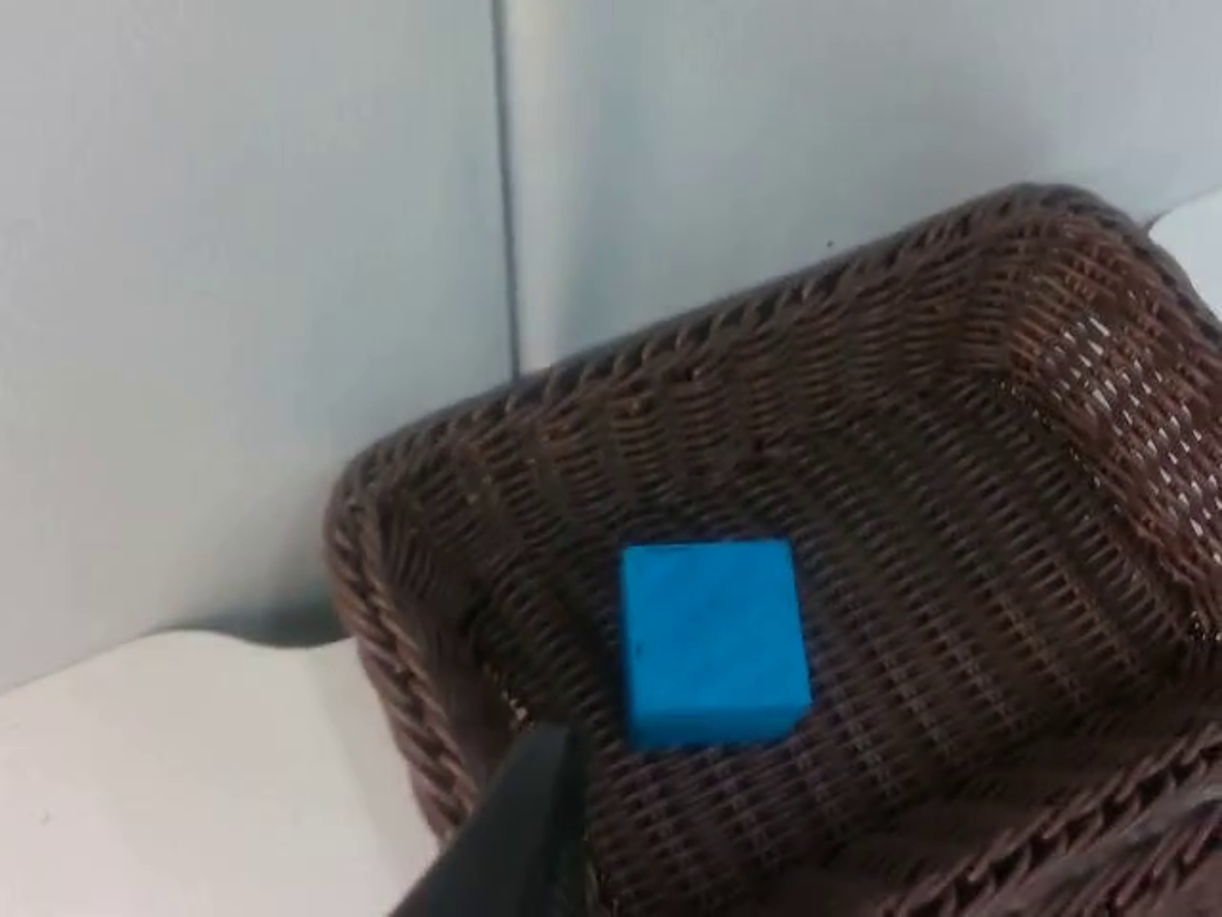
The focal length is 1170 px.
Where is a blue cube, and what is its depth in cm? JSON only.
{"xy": [715, 650], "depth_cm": 32.4}
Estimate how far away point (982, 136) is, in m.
0.37
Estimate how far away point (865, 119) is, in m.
0.33
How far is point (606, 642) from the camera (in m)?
0.38
